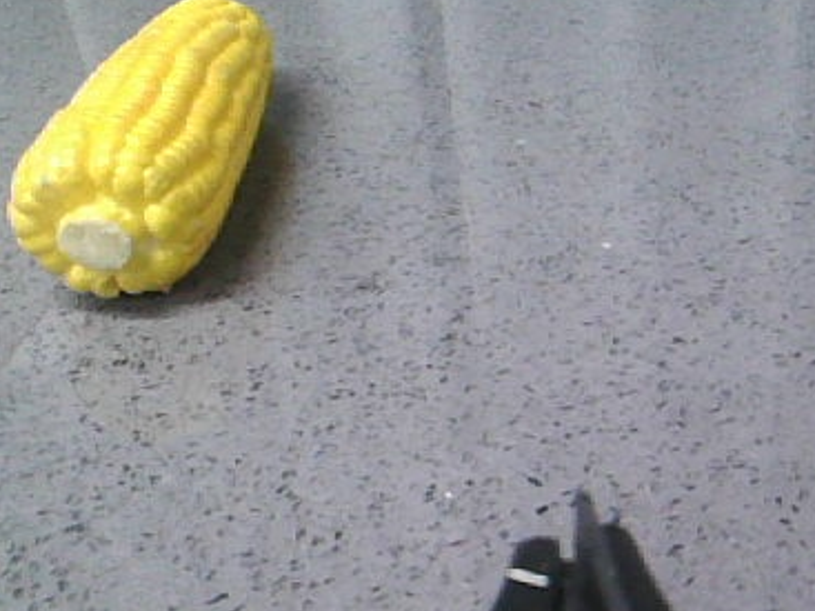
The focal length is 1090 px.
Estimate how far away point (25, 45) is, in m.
0.48
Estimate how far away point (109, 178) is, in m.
0.27
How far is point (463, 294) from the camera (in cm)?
28.6
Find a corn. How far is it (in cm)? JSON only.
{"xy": [125, 187], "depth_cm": 26.8}
